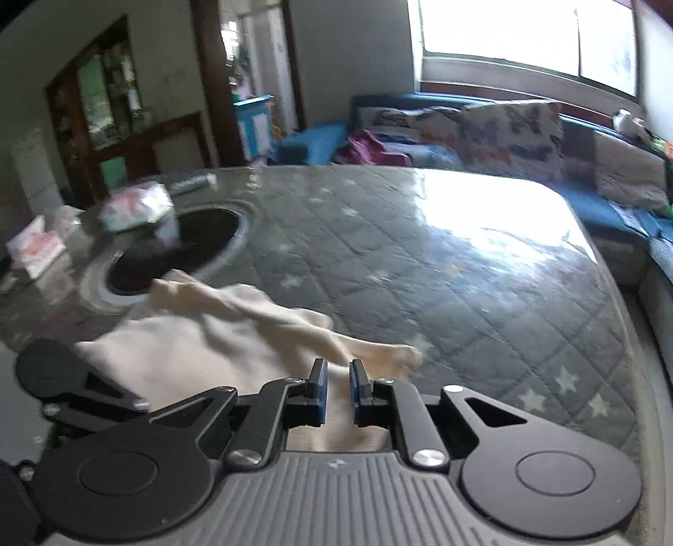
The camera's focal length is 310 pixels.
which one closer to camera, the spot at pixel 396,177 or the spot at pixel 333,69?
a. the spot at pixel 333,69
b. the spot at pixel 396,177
b. the spot at pixel 396,177
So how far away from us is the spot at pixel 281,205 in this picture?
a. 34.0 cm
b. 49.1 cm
b. 49.1 cm
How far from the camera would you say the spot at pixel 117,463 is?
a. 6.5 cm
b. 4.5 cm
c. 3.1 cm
b. 4.5 cm
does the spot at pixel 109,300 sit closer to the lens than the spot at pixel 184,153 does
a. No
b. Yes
b. Yes
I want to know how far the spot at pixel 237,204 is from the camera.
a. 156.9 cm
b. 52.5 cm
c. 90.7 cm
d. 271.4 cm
b. 52.5 cm
